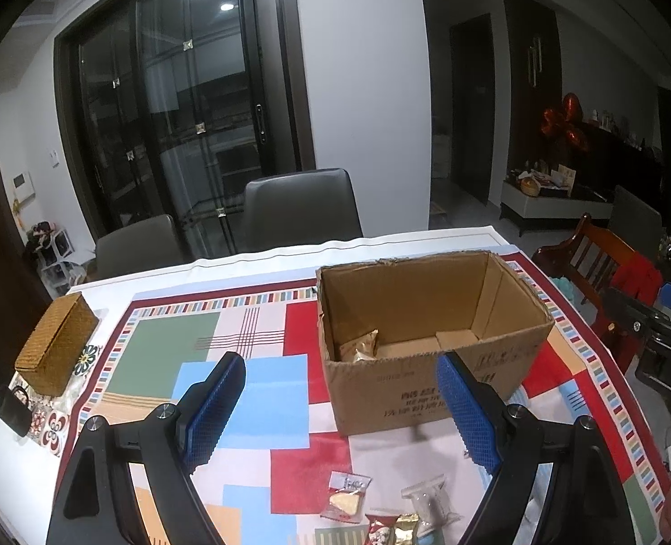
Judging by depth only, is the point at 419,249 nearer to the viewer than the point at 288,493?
No
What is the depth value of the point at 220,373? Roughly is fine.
Around 0.09 metres
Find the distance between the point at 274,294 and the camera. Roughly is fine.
Around 0.54 metres
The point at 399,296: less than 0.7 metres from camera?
Yes
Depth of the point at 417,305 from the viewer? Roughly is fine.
Around 0.37 metres
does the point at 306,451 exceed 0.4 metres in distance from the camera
No
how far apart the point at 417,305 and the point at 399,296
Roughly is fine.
Around 0.03 metres
